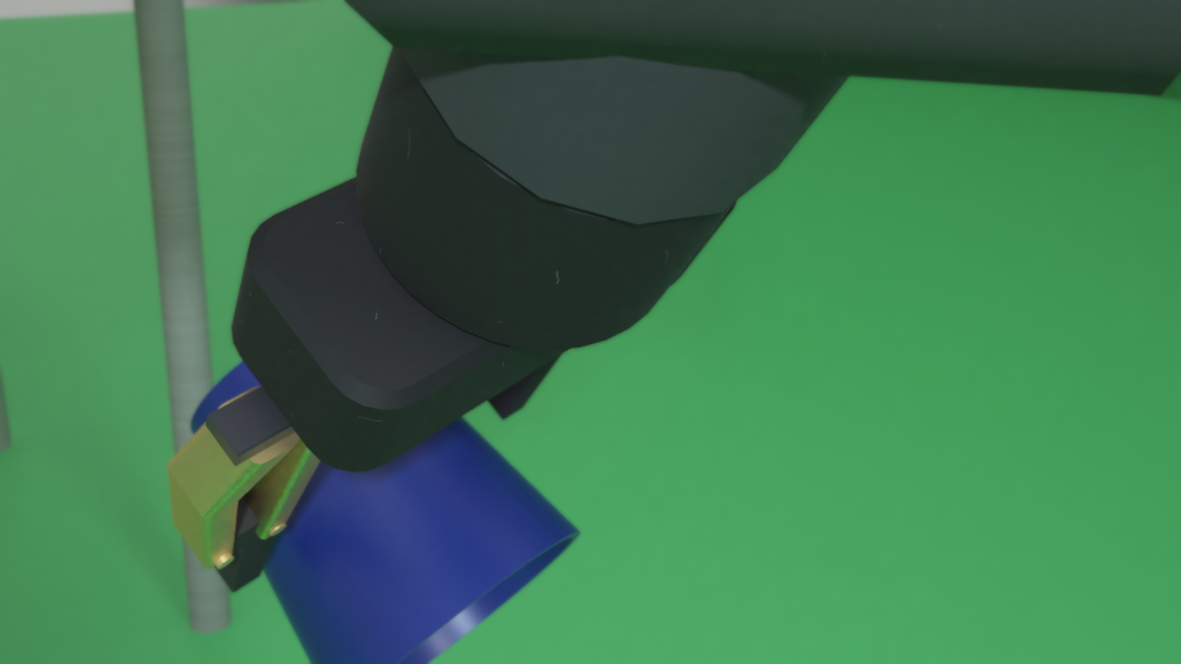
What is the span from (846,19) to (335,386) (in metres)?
0.12

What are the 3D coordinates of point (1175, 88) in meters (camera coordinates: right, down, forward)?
(1.453, -0.604, 3.169)

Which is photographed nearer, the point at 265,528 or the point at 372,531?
the point at 265,528

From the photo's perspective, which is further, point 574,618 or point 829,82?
point 574,618

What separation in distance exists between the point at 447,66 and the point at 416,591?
0.19 metres

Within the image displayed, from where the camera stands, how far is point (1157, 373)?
139.5 cm

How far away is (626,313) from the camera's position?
0.24 metres

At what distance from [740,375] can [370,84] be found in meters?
1.92

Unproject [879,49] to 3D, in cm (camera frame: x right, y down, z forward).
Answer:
(3.6, -3.5, 15.8)

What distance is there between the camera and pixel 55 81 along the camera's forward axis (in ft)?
9.68

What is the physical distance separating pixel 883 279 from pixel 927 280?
0.06 m

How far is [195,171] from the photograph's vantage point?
779 mm

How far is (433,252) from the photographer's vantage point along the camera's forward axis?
0.23m

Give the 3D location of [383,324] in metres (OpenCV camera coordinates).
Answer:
(-0.039, -0.001, 0.242)

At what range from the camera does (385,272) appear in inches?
9.75

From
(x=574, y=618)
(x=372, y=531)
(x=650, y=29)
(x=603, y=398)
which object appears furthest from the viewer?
(x=603, y=398)

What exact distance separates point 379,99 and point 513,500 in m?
0.17

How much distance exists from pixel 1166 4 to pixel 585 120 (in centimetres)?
7.9

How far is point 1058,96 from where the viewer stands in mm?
3174

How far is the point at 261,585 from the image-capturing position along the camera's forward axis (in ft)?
3.07

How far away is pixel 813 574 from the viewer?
974mm

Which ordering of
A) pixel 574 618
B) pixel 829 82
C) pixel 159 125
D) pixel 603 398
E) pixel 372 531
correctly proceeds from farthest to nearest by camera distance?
pixel 603 398, pixel 574 618, pixel 159 125, pixel 372 531, pixel 829 82
